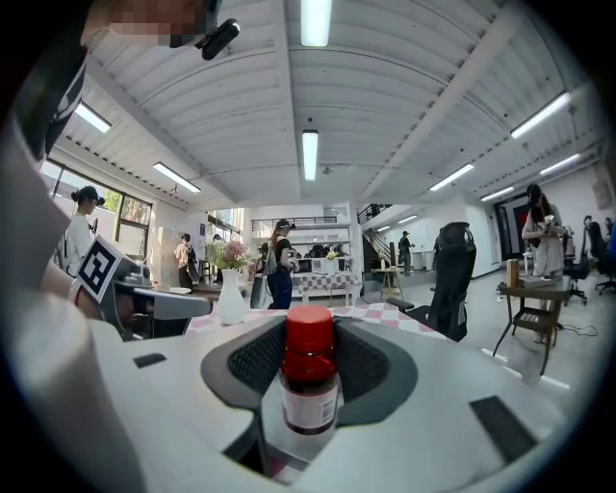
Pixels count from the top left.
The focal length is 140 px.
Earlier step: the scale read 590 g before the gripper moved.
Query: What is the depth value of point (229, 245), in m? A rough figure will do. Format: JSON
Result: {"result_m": 0.5}
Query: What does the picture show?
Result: A gripper's jaws are around a small bottle in a bright, white-walled workspace where several people are standing in the background.
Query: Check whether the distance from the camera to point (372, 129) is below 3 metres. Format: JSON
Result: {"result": true}
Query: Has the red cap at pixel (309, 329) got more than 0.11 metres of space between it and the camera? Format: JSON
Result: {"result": false}
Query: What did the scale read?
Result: The scale read 590 g.
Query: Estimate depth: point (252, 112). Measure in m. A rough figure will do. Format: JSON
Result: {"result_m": 1.5}
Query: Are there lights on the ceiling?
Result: Yes, there are several long lights on the ceiling.
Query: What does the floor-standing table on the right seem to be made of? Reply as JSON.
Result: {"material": "wood"}
